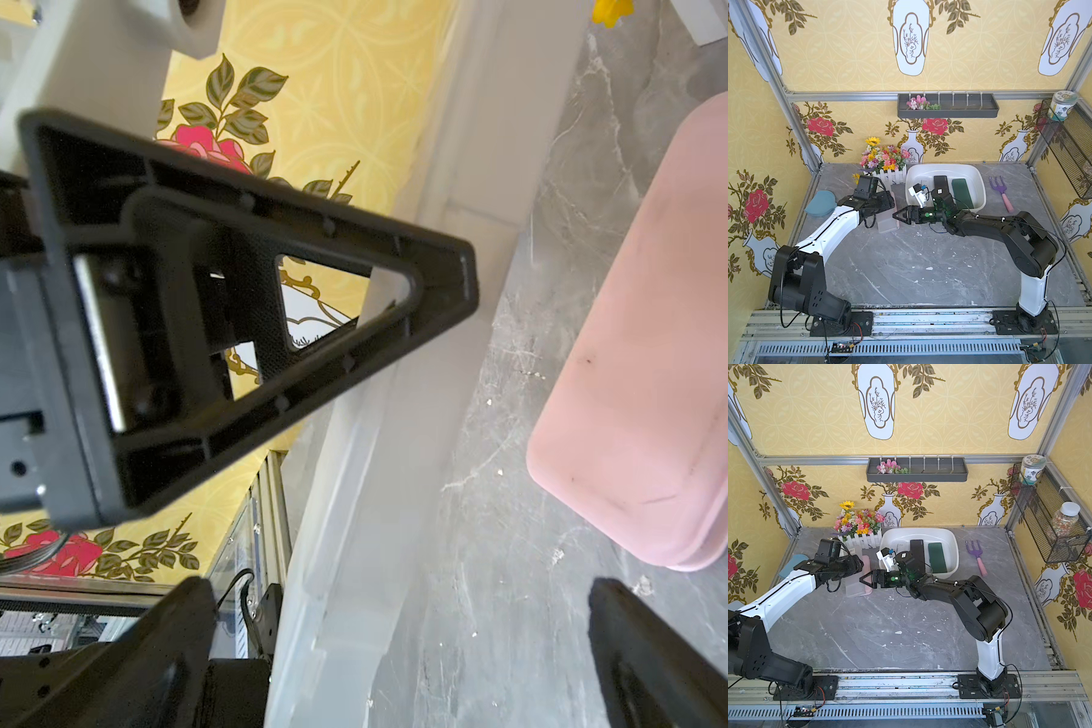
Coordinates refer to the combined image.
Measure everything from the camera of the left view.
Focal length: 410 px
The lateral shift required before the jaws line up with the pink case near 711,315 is 13.4 centimeters right.
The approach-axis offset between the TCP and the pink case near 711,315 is 10.1 centimeters.
